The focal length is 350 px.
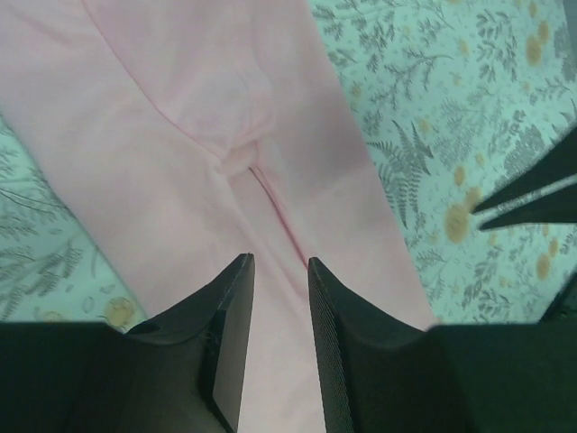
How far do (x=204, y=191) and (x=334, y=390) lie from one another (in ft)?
0.682

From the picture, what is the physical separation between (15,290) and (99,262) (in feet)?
0.153

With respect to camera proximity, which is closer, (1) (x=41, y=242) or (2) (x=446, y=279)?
(1) (x=41, y=242)

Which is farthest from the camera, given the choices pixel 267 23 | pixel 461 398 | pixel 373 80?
pixel 373 80

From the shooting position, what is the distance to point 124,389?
37 millimetres

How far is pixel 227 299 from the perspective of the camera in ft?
0.310

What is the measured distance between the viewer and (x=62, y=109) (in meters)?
0.212

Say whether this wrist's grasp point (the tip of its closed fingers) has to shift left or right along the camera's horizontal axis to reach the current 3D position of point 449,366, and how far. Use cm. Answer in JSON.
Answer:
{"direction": "right", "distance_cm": 1.6}

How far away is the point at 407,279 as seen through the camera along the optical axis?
37.0 cm

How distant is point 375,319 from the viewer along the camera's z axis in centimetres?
8.1

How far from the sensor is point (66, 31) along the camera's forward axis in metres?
0.210

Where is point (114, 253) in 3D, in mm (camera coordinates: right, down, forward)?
(-109, 22, 230)

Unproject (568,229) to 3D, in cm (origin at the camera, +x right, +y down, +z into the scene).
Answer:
(45.5, 1.6, 55.4)

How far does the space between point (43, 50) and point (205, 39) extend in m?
0.101

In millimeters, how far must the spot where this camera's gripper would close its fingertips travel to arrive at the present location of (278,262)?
143

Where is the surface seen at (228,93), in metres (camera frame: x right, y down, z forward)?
(-0.039, -0.094, 0.262)

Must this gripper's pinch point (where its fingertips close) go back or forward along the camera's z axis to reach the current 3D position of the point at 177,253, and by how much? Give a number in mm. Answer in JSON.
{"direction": "forward", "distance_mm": 100}

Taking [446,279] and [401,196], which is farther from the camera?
[446,279]

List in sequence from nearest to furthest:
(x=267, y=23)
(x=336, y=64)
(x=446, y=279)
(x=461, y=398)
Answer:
(x=461, y=398) → (x=267, y=23) → (x=336, y=64) → (x=446, y=279)

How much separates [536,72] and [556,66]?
0.187 feet

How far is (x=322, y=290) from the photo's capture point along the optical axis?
0.338 ft

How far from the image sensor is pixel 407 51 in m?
0.355

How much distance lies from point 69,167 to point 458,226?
1.282ft

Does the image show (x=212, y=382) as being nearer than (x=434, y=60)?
Yes

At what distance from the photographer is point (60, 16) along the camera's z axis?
208 mm

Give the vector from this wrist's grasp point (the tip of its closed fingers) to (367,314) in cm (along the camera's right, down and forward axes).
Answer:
(2.2, 0.5, -6.5)

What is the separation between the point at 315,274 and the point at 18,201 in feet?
0.613
